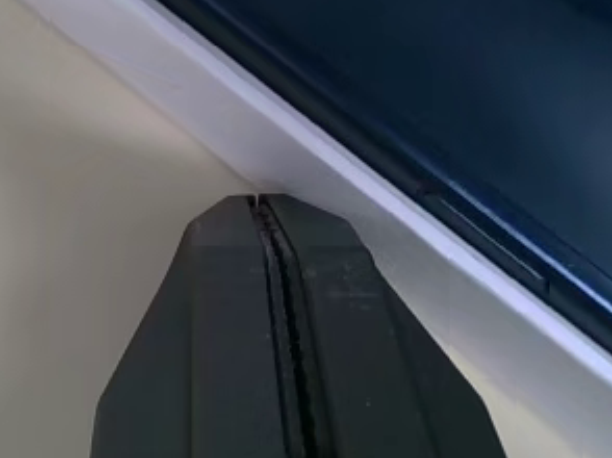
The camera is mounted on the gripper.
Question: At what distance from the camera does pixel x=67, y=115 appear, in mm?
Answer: 102 mm from the camera.

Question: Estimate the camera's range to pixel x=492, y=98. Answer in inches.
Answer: It's roughly 3.6 in from the lens.

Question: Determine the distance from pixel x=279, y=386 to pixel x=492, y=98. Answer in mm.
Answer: About 43 mm.

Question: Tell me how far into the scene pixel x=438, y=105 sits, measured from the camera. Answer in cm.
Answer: Pixel x=438, y=105 sits about 9.1 cm away.

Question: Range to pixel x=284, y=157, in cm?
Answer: 9.1 cm, roughly.

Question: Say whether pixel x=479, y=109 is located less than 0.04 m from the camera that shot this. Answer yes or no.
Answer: No

